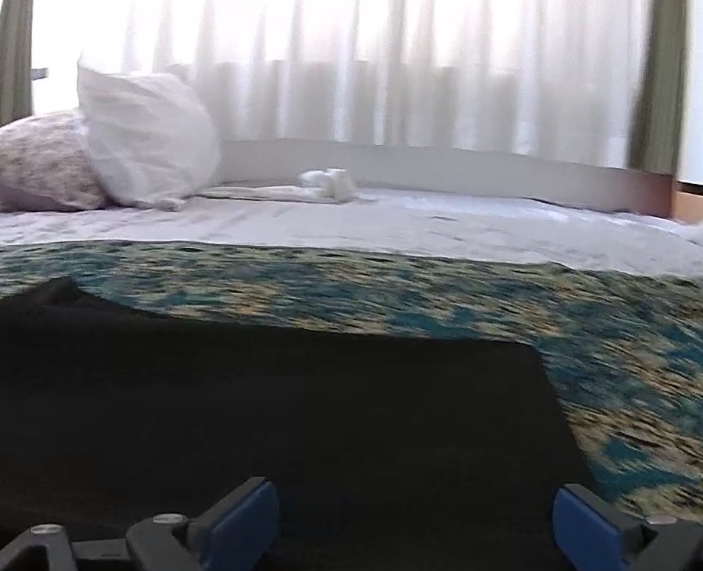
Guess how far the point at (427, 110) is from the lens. about 175.2 cm
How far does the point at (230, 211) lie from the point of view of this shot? about 112.3 cm
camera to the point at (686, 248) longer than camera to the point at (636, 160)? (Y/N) N
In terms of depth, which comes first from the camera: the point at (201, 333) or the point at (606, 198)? the point at (201, 333)
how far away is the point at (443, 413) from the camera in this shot about 21.5 cm
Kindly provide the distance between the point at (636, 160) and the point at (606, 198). about 17.2 cm
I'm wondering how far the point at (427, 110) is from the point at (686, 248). about 104.8 cm
